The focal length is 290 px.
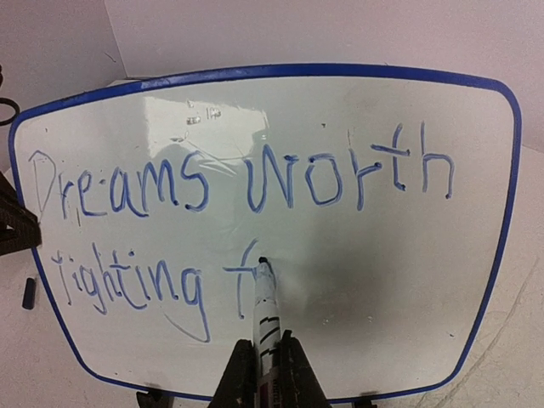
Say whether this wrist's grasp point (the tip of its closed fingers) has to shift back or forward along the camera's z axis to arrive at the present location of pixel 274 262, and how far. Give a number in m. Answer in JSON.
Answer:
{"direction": "forward", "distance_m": 0.046}

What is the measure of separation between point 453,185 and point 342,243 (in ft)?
0.204

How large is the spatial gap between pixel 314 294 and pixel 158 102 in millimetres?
120

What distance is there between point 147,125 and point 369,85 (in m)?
0.101

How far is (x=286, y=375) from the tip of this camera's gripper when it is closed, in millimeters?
24

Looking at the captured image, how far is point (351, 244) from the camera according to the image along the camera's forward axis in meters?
0.134

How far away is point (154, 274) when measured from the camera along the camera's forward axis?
0.488ft

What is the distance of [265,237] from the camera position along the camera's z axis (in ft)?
0.447

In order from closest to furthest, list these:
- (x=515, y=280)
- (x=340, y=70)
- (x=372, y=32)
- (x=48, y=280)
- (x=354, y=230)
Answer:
(x=340, y=70) → (x=354, y=230) → (x=48, y=280) → (x=515, y=280) → (x=372, y=32)

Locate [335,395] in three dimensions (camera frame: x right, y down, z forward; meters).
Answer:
(0.048, 0.131, 0.168)

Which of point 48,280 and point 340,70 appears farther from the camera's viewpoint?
point 48,280

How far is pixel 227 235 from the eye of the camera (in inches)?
5.43

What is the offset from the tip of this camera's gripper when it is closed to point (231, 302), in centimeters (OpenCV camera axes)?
(-2.0, 0.1, 5.5)

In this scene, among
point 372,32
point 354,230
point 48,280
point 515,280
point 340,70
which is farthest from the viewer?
point 372,32

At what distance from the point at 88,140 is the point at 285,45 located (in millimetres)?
470

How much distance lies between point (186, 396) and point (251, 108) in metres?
0.201

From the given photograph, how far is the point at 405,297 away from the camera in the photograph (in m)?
0.140

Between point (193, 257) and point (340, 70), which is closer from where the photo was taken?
point (340, 70)

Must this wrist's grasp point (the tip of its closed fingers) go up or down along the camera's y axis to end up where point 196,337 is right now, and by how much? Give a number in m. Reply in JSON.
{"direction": "down", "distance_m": 0.028}

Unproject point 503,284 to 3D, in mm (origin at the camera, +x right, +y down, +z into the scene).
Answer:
(251, 85, 231)

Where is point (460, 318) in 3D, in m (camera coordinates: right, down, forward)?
(0.119, 0.070, 0.143)

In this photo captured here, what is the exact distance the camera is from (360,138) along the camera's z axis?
11.9 centimetres

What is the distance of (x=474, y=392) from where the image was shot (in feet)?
0.560

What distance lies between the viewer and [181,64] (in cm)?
62.4

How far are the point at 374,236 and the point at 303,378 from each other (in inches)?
3.21

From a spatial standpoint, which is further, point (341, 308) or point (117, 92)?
point (341, 308)

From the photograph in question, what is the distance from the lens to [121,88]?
0.398ft
